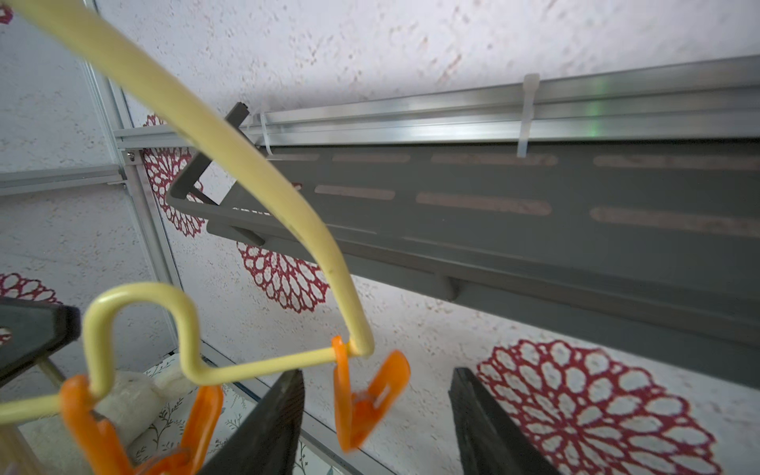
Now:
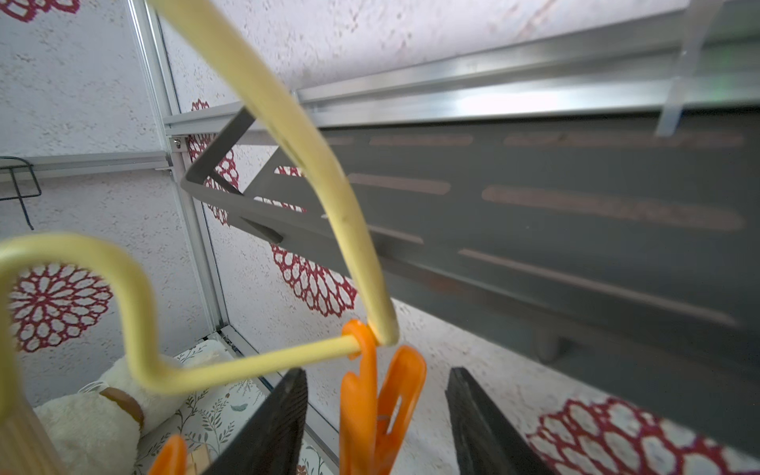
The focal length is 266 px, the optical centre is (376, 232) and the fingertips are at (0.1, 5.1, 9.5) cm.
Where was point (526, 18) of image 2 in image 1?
[442, 69]
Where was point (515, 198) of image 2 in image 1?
[437, 201]
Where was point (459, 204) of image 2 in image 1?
[402, 207]
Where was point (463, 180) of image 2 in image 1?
[404, 189]
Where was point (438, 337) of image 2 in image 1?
[399, 316]
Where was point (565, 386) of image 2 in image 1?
[491, 337]
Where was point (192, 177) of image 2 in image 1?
[175, 194]
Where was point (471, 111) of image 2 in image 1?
[407, 137]
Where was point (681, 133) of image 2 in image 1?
[533, 155]
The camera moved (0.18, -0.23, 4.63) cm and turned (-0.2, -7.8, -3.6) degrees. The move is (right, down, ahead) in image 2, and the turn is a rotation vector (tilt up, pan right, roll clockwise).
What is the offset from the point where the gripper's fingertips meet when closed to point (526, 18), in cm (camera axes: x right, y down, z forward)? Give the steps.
In image 1: (442, 69)
Lens distortion: small
Corrected for the turn = (442, 69) rotated by (0.2, 7.8, 3.6) degrees = (493, 66)
Shift in y = 66 − 18 = 48 px
Pixels from centre = 66 − 232 = -166 px
Depth = (focal length × move down − pixels from centre × move ahead) ÷ shift = (266 × (-0.23) − (-166) × 4.63) ÷ 48 = (-61.18 − (-768.58)) ÷ 48 = 707.4 ÷ 48 = 14.7 cm
Right of the camera ≈ 8.2 cm
Down from the camera ≈ -11.1 cm
From the fingertips = (right, down, depth) − fingertips = (8.2, -11.1, 14.7) − (0.1, 5.1, 9.5) = (8.1, -16.2, 5.2) cm
Between the fingers? no
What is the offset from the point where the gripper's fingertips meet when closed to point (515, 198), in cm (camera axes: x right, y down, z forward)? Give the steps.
In image 1: (437, 201)
Lens distortion: small
Corrected for the turn = (437, 201) rotated by (0.2, 7.8, 3.6) degrees = (479, 204)
Shift in x = 479 − 515 = -36 px
Pixels from centre = 479 − 376 = 103 px
Depth = (focal length × move right − pixels from centre × move ahead) ÷ shift = (266 × 0.18 − 103 × 4.63) ÷ (-36) = (47.88 − 476.89) ÷ (-36) = -429.01 ÷ (-36) = 11.9 cm
Right of the camera = (x − centre x) × depth ÷ focal length = (515 − 376) × 11.9 ÷ 266 = 6.2 cm
Down from the camera = (y − centre y) × depth ÷ focal length = (198 − 232) × 11.9 ÷ 266 = -1.5 cm
From the fingertips = (right, down, depth) − fingertips = (6.2, -1.5, 11.9) − (0.1, 5.1, 9.5) = (6.1, -6.6, 2.4) cm
Between the fingers? no
